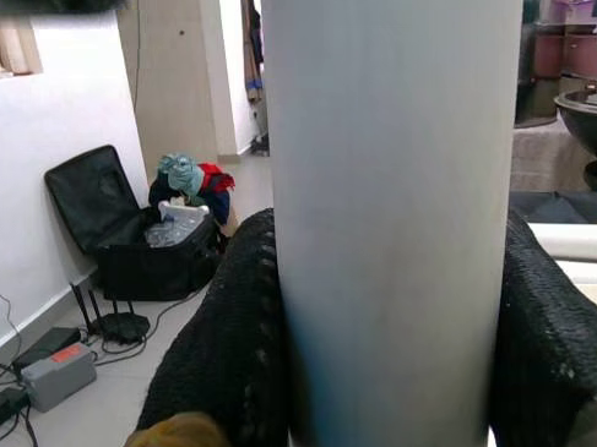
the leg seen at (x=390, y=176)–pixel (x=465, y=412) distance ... 34 millimeters.
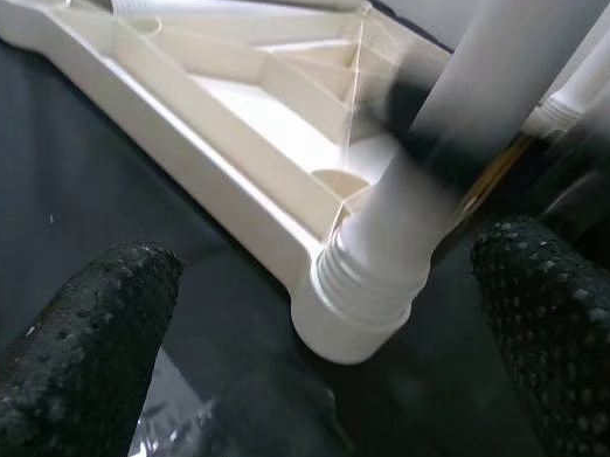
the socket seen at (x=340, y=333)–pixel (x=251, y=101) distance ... 245 millimeters.
